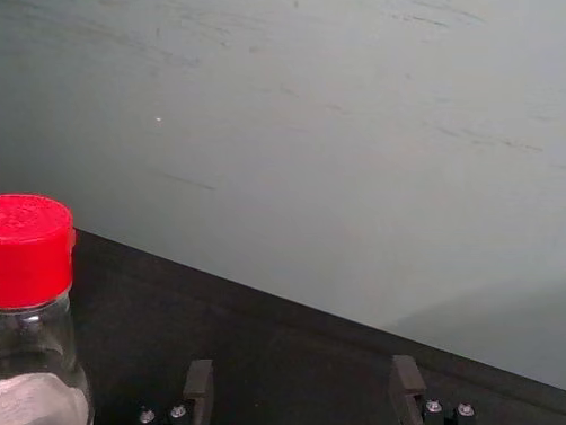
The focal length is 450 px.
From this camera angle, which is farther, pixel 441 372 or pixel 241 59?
pixel 241 59

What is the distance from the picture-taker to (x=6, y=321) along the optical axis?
0.125 m

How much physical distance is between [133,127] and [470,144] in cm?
51.3

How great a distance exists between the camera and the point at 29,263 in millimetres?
119

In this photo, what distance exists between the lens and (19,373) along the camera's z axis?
135 millimetres

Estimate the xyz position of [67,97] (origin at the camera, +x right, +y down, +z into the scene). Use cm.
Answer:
(-35.7, -19.0, 71.9)

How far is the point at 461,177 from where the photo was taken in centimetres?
63.6

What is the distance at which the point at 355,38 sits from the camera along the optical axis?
1.959 ft

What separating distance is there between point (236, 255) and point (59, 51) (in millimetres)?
437

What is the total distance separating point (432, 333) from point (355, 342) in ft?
1.372

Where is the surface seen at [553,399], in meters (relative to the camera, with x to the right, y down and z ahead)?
(0.222, 0.154, 0.369)

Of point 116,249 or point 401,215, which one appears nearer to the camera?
point 116,249

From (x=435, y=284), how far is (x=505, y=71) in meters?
0.327

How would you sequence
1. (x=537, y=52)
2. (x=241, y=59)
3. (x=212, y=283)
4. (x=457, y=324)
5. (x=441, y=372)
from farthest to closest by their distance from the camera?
(x=457, y=324), (x=241, y=59), (x=537, y=52), (x=212, y=283), (x=441, y=372)

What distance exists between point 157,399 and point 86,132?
0.573 meters

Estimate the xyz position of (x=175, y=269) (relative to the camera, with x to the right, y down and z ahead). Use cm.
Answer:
(-10.1, 5.4, 41.4)

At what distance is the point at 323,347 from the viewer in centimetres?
36.4

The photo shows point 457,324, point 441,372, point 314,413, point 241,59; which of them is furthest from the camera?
point 457,324

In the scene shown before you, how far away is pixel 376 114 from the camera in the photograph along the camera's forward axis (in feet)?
2.062

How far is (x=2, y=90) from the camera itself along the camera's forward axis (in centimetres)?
74.0

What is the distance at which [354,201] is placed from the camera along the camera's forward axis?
68.2cm

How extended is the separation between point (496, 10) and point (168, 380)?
56.0cm

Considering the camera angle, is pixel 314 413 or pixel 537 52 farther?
pixel 537 52
